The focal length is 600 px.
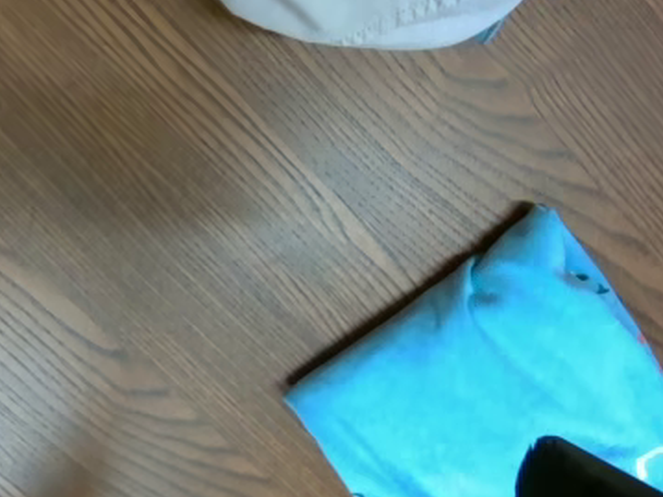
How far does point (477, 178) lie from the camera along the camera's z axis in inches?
15.28

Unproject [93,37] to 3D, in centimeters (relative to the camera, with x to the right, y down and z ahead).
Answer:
(-13.6, -12.0, 32.5)

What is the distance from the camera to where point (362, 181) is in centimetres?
37.4

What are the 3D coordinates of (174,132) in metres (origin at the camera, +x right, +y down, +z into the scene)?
(-0.093, -0.069, 0.345)

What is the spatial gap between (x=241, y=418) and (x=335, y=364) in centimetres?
7.2

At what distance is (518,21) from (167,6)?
20.6cm

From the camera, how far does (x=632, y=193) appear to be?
41.1cm

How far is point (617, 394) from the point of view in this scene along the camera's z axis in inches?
15.87

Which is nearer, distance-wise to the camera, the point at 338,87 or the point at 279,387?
the point at 338,87

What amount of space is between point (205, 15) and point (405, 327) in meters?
0.222

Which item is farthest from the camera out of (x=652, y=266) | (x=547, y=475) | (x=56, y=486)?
(x=652, y=266)

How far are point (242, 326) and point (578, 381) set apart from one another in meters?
0.211

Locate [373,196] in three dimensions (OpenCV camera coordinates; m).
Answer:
(0.025, -0.032, 0.377)

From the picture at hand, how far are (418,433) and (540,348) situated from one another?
0.298 ft

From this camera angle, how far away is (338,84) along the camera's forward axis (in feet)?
1.178

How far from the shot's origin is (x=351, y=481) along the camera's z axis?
0.400 meters

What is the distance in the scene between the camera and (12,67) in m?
0.319

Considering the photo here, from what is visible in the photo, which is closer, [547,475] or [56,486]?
[547,475]

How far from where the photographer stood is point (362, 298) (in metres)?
0.389

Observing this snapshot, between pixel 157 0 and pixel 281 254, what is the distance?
0.165 m

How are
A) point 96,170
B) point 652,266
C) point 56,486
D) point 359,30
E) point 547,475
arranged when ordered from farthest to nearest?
point 652,266, point 56,486, point 96,170, point 359,30, point 547,475

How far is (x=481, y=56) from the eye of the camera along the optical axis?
37.3cm

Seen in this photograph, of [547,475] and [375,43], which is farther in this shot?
[375,43]
